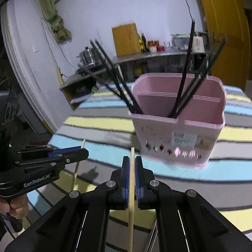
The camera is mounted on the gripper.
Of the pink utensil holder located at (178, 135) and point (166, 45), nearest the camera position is the pink utensil holder located at (178, 135).
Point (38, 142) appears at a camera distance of 167.3cm.
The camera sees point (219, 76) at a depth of 111.8cm.
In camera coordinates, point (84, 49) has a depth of 134.8cm.
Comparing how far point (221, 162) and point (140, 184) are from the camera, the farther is point (221, 162).
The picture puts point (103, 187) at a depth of 7.5cm.
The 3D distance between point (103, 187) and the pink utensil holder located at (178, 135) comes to 13.2cm.
